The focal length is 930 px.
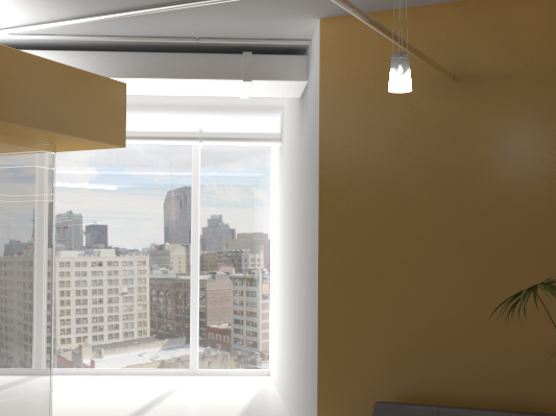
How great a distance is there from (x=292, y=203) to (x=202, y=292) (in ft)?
17.1

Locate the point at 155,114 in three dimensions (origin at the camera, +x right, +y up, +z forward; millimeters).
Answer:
(-1993, 1527, 15129)

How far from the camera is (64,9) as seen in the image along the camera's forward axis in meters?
9.10

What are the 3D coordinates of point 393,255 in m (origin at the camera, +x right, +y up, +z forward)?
(1.11, -0.46, 8.89)

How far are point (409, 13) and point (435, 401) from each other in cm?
370

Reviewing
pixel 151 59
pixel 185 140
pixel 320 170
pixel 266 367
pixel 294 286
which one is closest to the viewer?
pixel 320 170

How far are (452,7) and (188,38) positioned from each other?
2947 millimetres

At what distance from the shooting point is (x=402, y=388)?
8763 mm

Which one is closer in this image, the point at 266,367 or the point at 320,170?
the point at 320,170

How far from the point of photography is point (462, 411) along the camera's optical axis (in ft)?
26.7

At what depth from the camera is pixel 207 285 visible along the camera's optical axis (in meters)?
17.2

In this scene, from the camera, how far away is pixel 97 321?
1698 cm

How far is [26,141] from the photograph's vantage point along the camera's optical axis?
9.34 metres

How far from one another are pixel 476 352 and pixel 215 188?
9.47m

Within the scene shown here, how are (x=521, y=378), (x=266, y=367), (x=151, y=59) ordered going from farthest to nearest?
(x=266, y=367) > (x=151, y=59) > (x=521, y=378)

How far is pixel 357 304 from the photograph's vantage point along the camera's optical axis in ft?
29.6

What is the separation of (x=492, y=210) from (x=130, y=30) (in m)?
4.24

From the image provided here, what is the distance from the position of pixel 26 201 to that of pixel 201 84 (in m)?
2.59

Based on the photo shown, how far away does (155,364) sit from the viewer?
1701 centimetres

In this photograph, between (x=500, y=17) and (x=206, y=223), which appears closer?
(x=500, y=17)

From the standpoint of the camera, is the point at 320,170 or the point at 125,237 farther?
the point at 125,237

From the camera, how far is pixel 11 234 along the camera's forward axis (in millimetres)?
9107

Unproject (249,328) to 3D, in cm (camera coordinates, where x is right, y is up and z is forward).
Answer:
(-53, -226, 1717)
